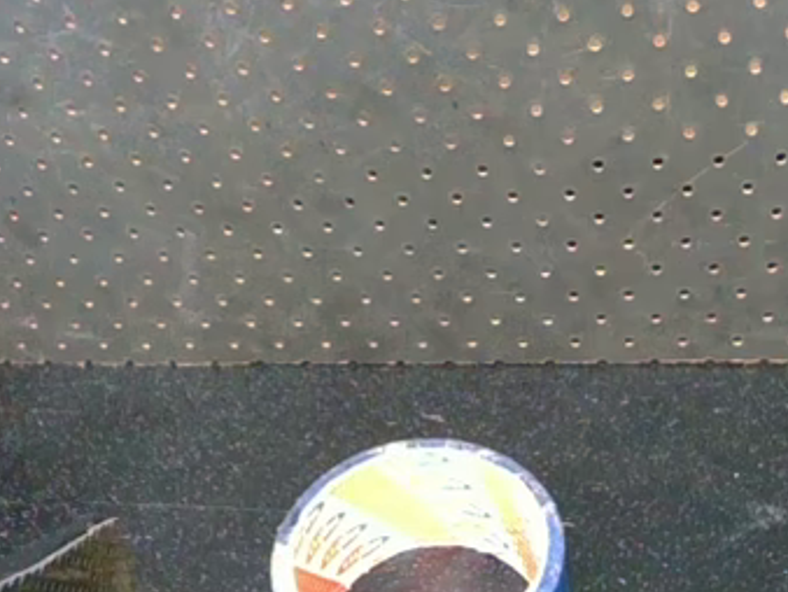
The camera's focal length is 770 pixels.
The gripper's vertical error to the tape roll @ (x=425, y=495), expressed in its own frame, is 0.121m down.
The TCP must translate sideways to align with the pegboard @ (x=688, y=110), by 0.083m to the right.
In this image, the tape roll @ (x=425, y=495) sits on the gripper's left.
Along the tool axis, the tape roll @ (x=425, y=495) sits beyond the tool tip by 0.134m.
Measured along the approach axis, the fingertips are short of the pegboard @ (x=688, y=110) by 0.250m.
